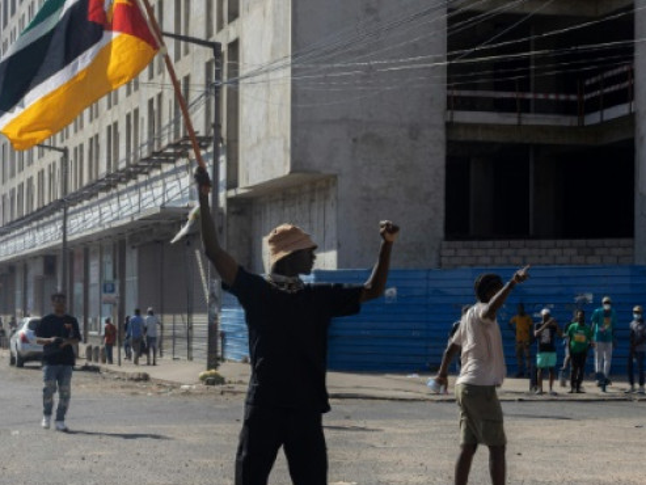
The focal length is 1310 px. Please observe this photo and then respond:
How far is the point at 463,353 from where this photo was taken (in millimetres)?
10034

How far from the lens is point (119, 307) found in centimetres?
5503

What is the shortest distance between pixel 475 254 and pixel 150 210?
12.7 m

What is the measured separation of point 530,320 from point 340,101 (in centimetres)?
961

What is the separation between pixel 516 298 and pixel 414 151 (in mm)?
5205

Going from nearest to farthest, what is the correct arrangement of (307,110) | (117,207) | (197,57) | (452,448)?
(452,448) < (307,110) < (197,57) < (117,207)

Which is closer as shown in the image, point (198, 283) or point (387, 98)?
point (387, 98)

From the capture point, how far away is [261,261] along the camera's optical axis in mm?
39963

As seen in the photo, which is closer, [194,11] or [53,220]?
[194,11]

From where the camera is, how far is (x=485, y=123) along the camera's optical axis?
3610cm

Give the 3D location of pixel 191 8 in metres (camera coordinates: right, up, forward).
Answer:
(-4.50, 8.03, 44.85)

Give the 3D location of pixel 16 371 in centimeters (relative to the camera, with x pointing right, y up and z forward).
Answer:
(-918, -386, 3897)

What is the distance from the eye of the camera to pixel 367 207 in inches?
1359

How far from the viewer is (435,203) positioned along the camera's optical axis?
3531 cm

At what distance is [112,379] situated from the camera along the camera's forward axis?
32.7 m

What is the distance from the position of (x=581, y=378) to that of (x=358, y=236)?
9.84m

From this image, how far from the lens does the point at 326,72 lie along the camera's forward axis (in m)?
34.2

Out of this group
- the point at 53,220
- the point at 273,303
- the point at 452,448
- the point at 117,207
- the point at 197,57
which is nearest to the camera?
the point at 273,303

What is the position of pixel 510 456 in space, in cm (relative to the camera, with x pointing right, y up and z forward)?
(200, -229, 1414)

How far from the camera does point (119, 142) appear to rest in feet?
183

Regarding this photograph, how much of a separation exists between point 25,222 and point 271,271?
2822 inches

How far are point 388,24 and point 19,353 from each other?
1632cm

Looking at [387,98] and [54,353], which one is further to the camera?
[387,98]
